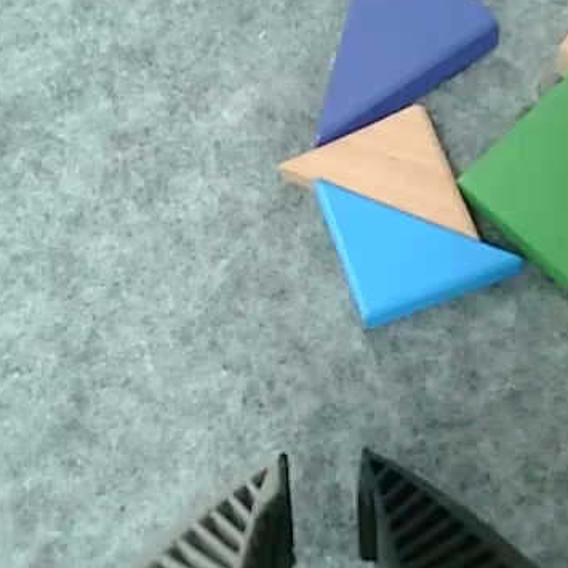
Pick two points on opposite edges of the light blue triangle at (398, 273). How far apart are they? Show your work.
True span ≈ 2.3 cm
Endpoints: (379, 323), (420, 219)
Span in the image = √((420 - 379)² + (323 - 219)²) = 112 px
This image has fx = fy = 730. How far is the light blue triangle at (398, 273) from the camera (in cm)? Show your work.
Distance = focal length × true span / span in the image = 730 × 2.3 / 112 = 15.0 cm
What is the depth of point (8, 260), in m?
0.17
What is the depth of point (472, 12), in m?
0.16
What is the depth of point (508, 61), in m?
0.16
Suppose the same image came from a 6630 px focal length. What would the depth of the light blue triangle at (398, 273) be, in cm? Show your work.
Distance = focal length × true span / span in the image = 6630 × 2.3 / 112 = 136.2 cm
